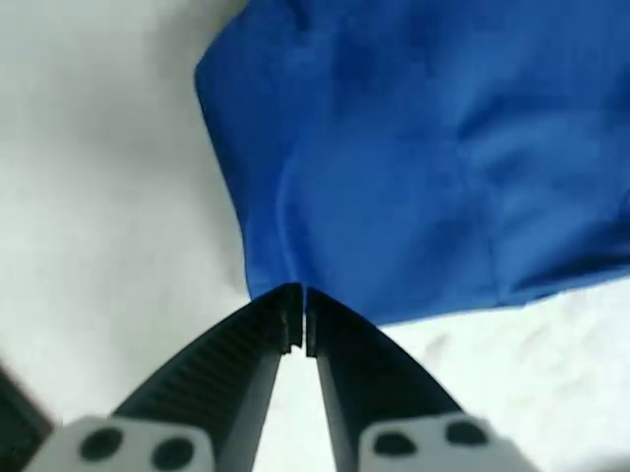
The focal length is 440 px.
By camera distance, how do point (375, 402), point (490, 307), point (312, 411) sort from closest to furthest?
point (375, 402), point (490, 307), point (312, 411)

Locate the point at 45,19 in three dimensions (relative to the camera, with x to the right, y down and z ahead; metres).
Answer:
(-0.092, -0.071, 0.144)

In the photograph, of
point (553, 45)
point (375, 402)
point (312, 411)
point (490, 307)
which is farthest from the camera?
point (312, 411)

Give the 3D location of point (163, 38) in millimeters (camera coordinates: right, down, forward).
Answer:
(-53, -65, 147)

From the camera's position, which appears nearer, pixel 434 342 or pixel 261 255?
pixel 261 255

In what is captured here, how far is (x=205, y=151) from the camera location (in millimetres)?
163

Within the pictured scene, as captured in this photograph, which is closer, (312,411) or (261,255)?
(261,255)

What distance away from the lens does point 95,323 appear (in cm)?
19.4

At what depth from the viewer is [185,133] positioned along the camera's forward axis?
16.0cm

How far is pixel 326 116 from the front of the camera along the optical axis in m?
0.153

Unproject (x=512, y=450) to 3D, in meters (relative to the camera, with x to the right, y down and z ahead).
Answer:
(0.030, 0.035, 0.072)

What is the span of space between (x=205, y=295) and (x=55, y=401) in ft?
0.325

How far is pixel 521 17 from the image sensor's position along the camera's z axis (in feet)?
0.458

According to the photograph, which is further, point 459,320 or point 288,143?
point 459,320

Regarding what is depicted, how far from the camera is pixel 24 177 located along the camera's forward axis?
6.59 inches

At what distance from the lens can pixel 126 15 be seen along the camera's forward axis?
14.4 centimetres

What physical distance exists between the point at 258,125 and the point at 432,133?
0.060m

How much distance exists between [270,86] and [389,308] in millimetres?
97

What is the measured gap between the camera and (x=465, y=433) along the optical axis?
7.5cm

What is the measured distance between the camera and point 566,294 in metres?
0.185

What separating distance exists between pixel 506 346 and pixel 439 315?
39 millimetres

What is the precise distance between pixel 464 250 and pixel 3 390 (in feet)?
0.723

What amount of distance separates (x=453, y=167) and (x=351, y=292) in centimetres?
6.2
